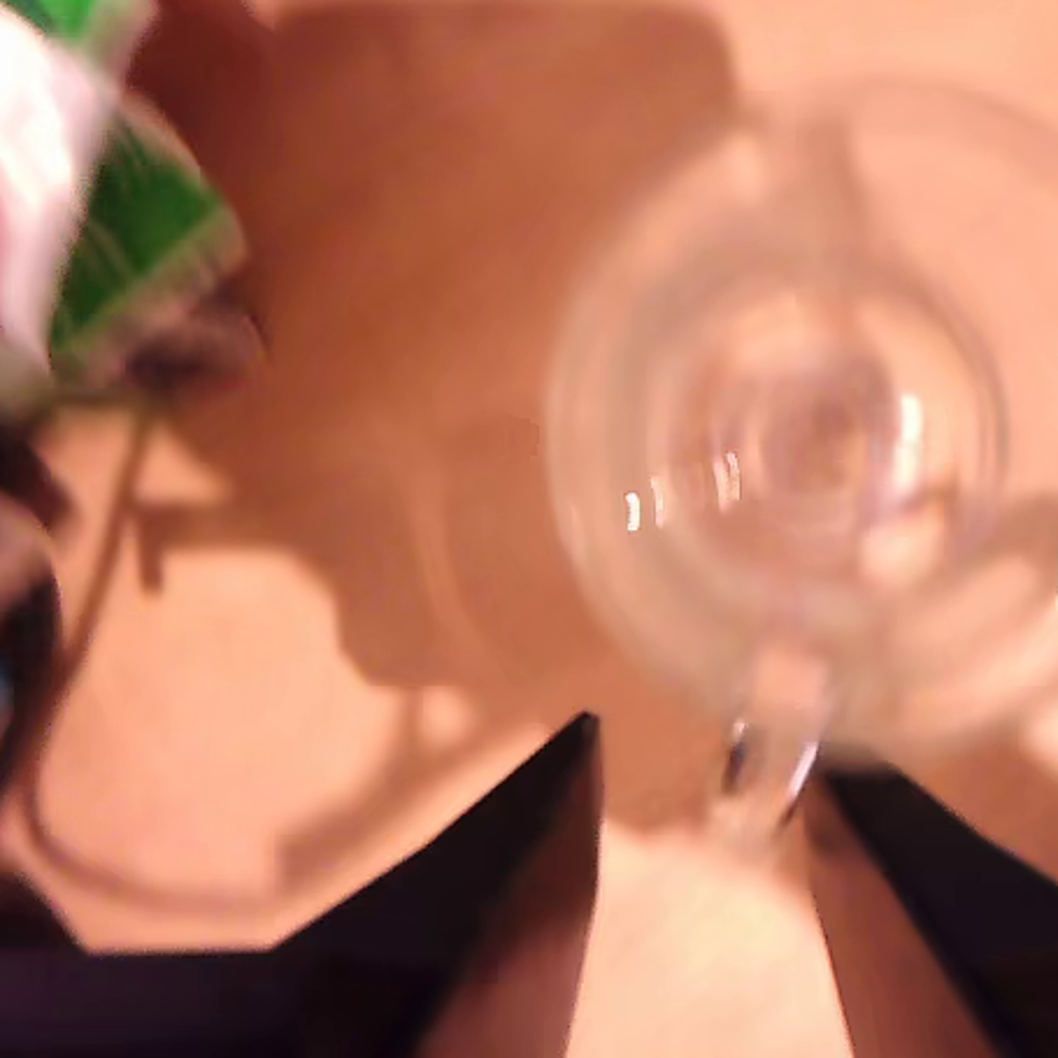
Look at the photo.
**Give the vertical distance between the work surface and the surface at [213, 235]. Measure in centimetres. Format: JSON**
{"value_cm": 4.9}

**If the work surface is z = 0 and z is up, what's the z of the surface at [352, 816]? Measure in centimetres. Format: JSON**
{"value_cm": 0.0}

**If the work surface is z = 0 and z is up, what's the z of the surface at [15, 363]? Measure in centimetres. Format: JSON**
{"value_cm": 5.6}

